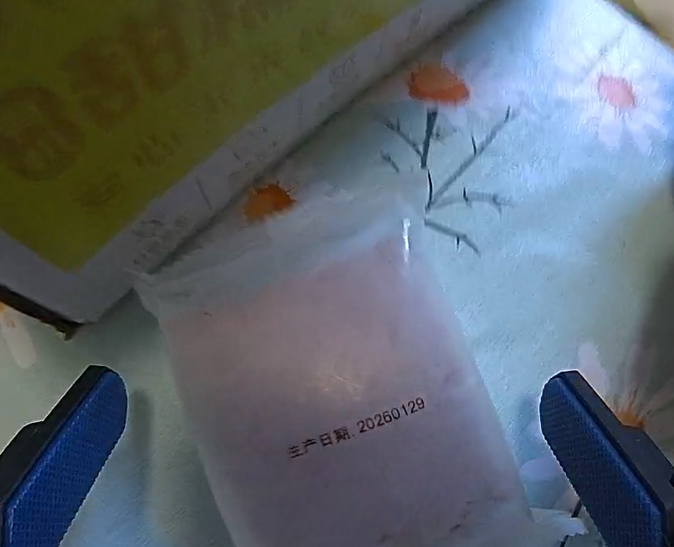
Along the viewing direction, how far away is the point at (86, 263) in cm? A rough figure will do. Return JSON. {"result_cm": 12}
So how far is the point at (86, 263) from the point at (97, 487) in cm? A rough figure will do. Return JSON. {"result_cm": 7}
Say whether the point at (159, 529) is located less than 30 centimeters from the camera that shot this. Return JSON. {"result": true}
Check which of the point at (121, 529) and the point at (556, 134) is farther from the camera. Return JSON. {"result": "point at (556, 134)"}
